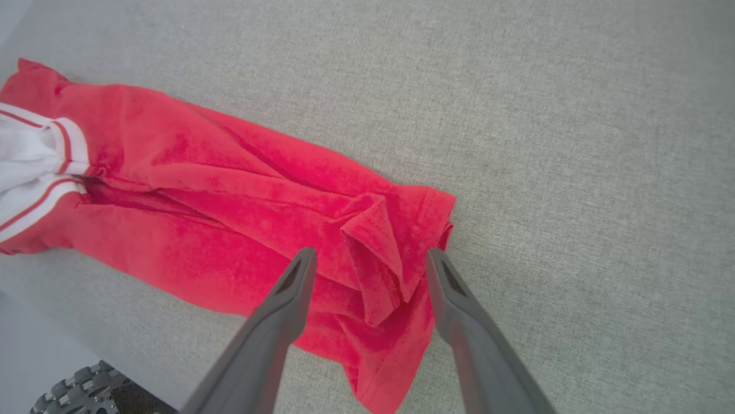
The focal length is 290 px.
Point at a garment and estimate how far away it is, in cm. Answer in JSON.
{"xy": [229, 190], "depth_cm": 17.2}
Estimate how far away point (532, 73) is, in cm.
18.8
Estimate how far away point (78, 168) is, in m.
0.202
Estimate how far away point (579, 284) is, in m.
0.154
